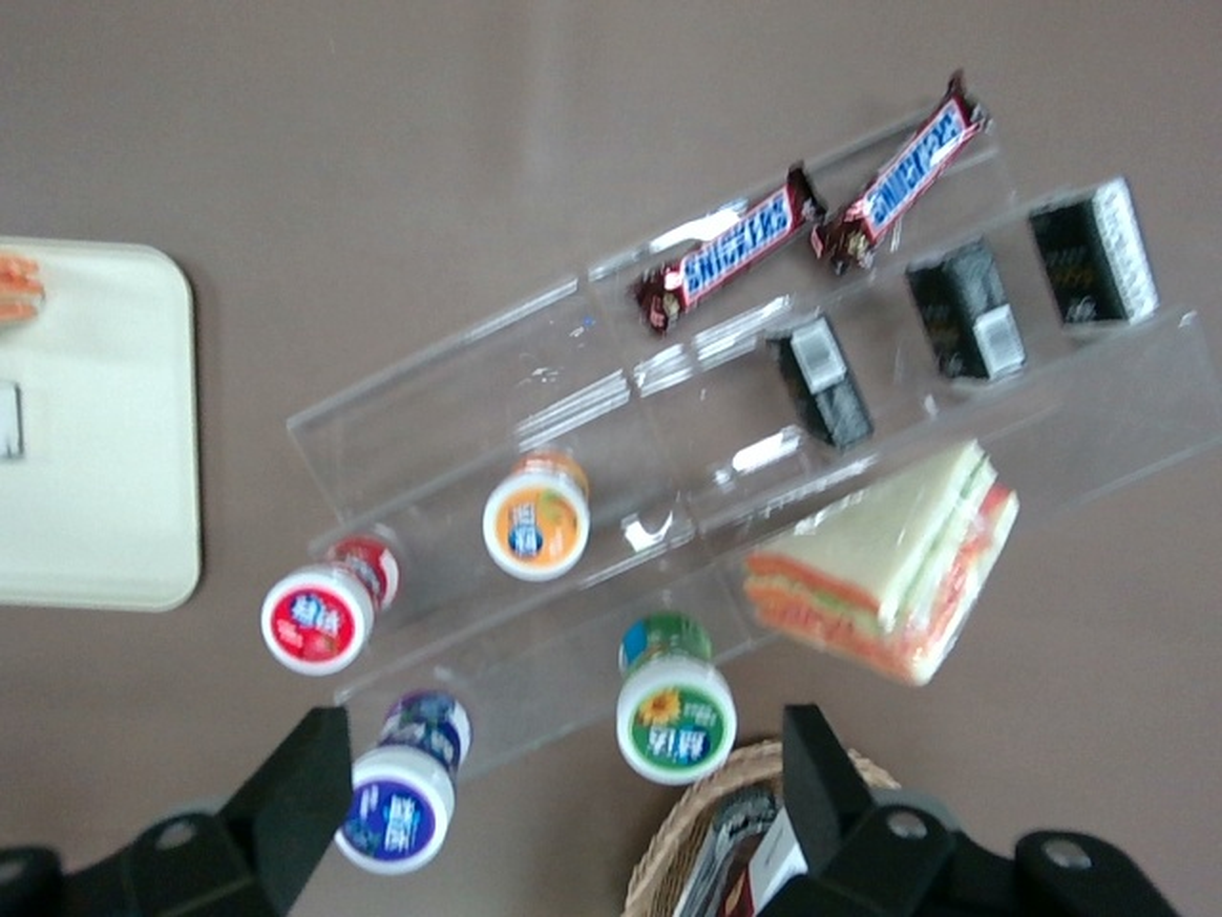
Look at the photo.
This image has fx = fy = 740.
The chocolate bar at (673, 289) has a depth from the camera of 48.7 centimetres.
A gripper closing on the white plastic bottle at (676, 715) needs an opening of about 5.1 centimetres.
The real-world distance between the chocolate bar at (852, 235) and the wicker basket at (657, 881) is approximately 48.3 centimetres.
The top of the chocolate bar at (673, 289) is 4.7 centimetres above the table.
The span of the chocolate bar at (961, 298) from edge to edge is 4.6 centimetres.
